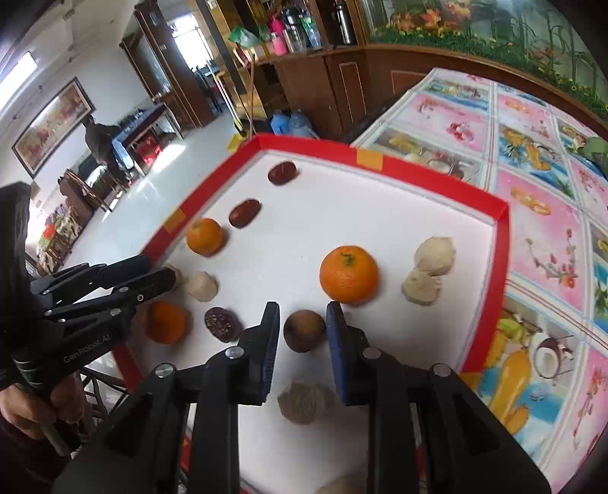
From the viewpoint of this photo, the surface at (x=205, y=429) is 0.041 metres away.
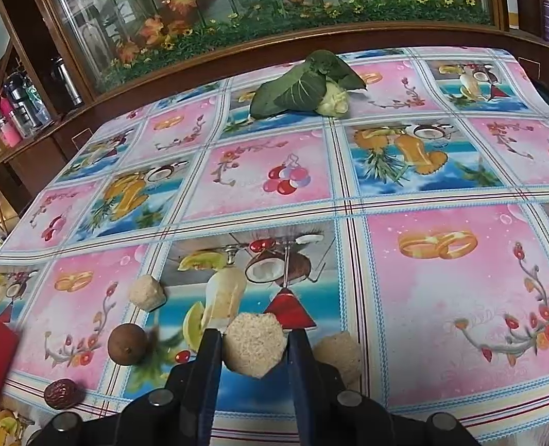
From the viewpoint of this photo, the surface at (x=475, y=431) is 0.096 metres away.
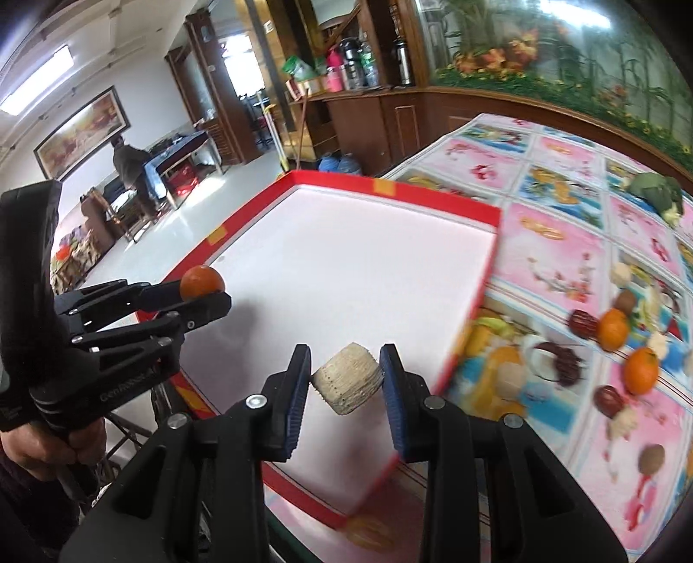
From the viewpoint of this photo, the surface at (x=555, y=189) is 0.257 metres away.
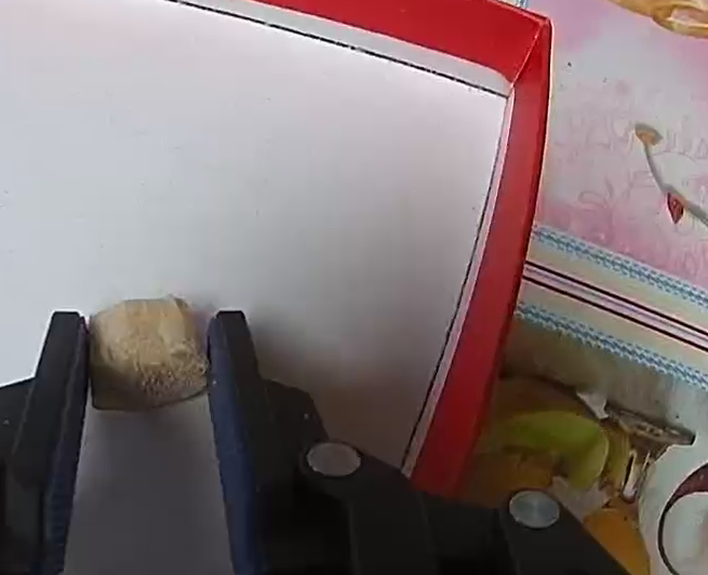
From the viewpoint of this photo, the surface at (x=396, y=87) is 0.159 metres away.
